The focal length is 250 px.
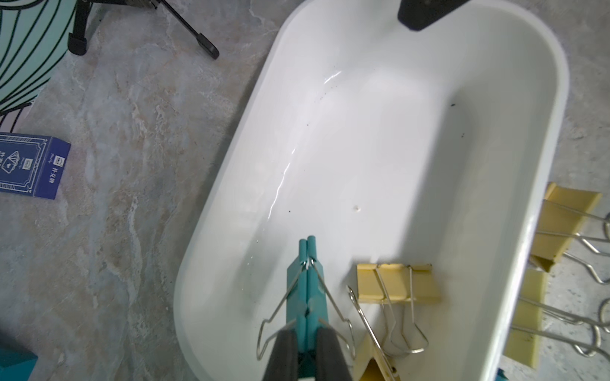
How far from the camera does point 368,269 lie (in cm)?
18.0

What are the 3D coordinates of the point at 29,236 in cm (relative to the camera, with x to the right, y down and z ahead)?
(-28.9, 4.5, 26.0)

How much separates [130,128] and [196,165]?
9.3 cm

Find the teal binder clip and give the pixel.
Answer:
(306, 281)

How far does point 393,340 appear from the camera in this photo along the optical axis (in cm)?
16.9

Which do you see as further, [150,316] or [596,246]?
[150,316]

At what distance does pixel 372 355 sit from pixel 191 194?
0.628 feet

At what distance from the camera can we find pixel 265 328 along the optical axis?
0.188 m

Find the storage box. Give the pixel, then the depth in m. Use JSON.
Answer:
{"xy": [339, 127], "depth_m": 0.214}

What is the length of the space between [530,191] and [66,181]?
0.391m

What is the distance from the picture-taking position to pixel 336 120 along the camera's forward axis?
0.216m

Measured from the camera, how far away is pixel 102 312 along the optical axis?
0.224 m

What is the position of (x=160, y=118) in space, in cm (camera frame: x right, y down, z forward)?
(-14.8, -6.9, 26.1)

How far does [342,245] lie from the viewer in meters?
0.192

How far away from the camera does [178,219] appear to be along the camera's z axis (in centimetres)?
23.0

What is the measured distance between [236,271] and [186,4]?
0.286 meters

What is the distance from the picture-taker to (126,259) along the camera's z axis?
0.759 ft

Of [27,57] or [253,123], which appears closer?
[253,123]

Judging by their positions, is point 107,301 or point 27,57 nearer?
point 107,301
